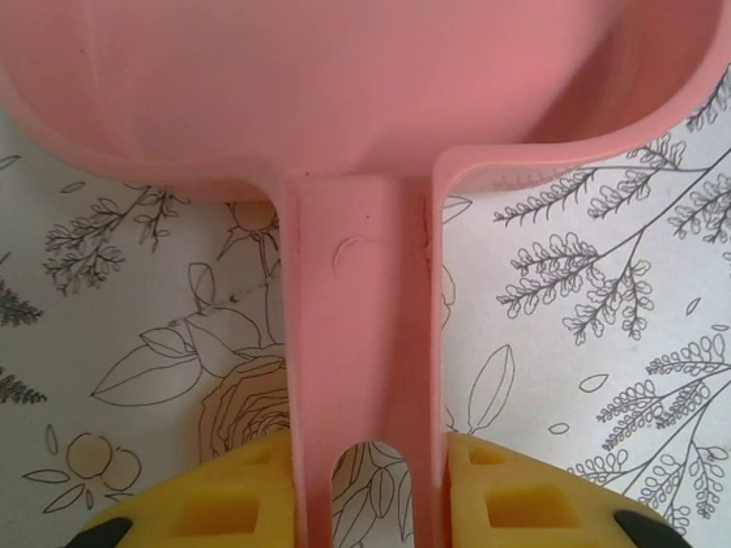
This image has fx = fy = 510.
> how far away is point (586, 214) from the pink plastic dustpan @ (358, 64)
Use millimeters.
64
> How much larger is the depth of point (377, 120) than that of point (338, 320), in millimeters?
32
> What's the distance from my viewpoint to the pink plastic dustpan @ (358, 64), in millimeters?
117
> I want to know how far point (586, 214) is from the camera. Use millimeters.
118
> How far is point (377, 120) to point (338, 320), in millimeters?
54
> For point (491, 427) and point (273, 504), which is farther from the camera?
point (491, 427)
